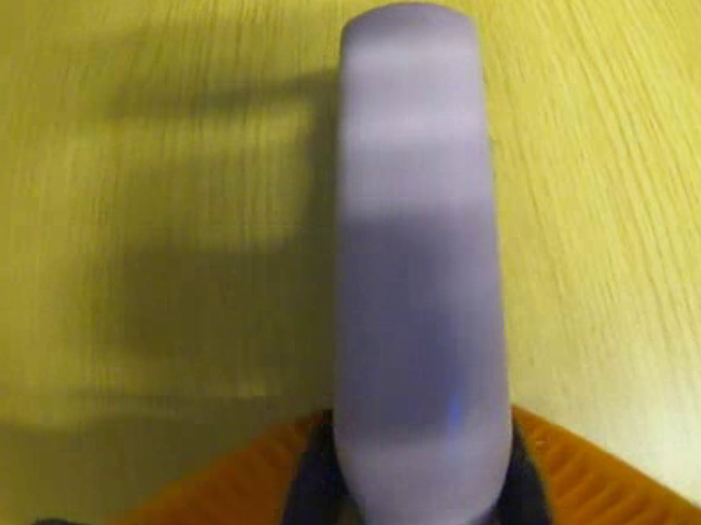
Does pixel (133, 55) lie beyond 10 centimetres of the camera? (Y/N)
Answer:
Y
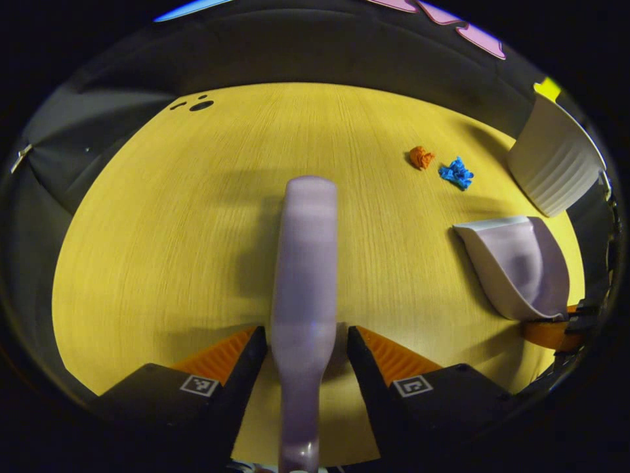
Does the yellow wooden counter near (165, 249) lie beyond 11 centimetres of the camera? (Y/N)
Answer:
Y
